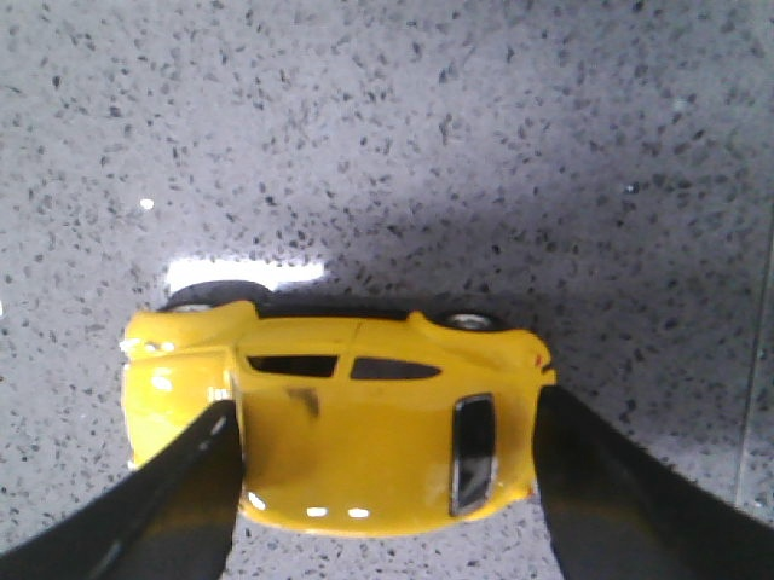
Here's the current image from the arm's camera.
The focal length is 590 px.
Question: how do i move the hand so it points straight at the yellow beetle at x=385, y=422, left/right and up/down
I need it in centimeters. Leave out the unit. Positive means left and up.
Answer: +0.3, +0.6

